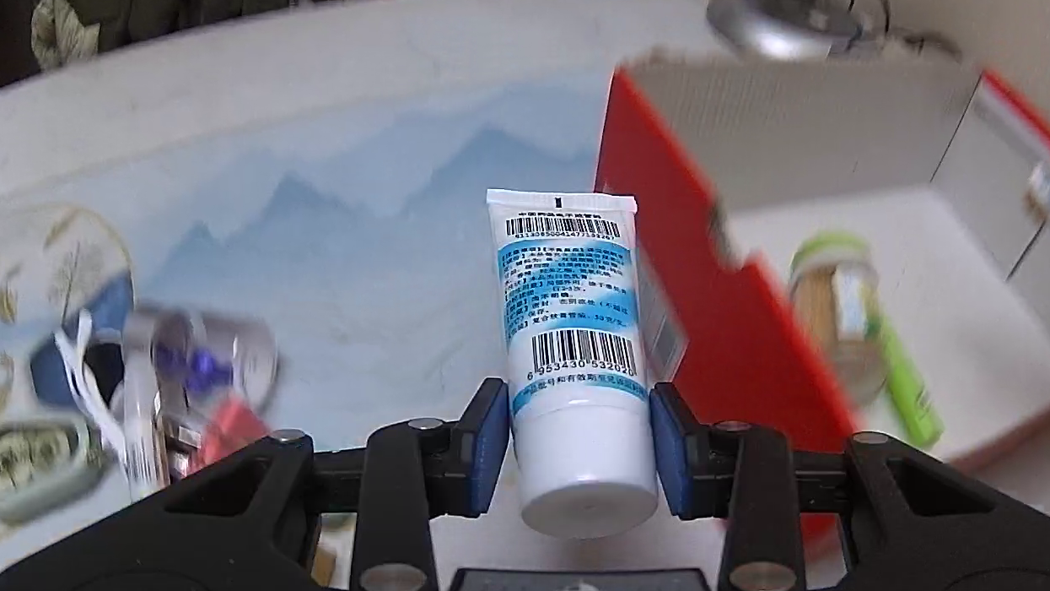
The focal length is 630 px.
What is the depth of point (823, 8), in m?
0.57
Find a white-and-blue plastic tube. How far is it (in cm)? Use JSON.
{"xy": [564, 249], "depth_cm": 16.9}
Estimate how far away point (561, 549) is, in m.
0.23
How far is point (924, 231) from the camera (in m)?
0.39
